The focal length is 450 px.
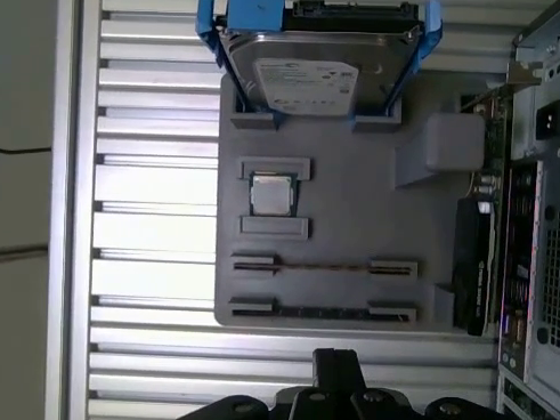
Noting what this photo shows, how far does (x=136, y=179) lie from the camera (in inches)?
14.88

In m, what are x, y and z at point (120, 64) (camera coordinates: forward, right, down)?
(0.383, -0.132, -0.120)

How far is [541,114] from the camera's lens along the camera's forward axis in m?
0.33

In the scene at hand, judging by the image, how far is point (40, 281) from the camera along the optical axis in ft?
4.01

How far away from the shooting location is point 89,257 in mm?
378

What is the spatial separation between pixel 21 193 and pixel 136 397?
3.436 ft

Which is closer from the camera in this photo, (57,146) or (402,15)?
(402,15)

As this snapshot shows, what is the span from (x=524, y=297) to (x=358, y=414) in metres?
0.26

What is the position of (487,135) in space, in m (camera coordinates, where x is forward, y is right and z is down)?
(0.300, 0.141, -0.051)

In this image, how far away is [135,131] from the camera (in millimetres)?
379

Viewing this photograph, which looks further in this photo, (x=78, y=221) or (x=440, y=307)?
(x=78, y=221)

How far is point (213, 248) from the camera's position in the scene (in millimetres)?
372

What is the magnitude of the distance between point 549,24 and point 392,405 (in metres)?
0.31

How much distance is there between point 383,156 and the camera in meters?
0.36

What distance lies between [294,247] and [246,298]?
0.181 feet

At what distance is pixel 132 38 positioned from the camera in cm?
38.1

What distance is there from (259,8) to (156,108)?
0.618 ft

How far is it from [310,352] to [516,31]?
1.021 feet

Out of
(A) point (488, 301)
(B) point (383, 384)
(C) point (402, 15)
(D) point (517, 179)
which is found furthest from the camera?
(B) point (383, 384)

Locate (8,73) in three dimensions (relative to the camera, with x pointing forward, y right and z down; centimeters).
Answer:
(123.8, -71.9, -36.1)

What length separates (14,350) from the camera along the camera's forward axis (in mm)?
1225

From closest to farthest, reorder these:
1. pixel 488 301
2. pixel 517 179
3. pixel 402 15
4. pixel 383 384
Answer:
pixel 402 15, pixel 488 301, pixel 517 179, pixel 383 384

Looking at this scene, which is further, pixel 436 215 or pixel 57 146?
pixel 57 146
